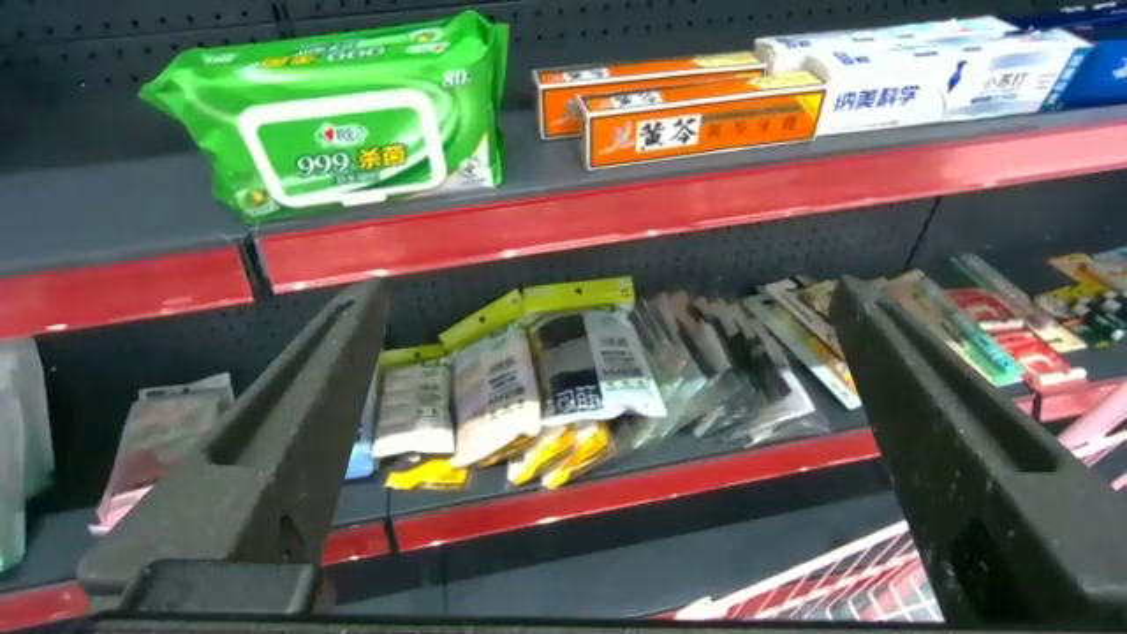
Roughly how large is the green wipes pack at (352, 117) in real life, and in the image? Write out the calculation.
Physical size: about 17.7 cm
Edges: (195, 139), (499, 97)
Apparent size = sqrt((499 - 195)^2 + (139 - 97)^2) = 307 px
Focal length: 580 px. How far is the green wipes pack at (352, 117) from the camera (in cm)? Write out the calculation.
Depth = focal length * physical size / apparent size = 580 * 17.7 / 307 = 33.4 cm
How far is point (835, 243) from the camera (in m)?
0.88
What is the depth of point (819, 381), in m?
0.75
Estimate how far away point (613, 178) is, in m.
0.39
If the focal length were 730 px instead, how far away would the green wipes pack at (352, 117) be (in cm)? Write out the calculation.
Depth = focal length * physical size / apparent size = 730 * 17.7 / 307 = 42.1 cm
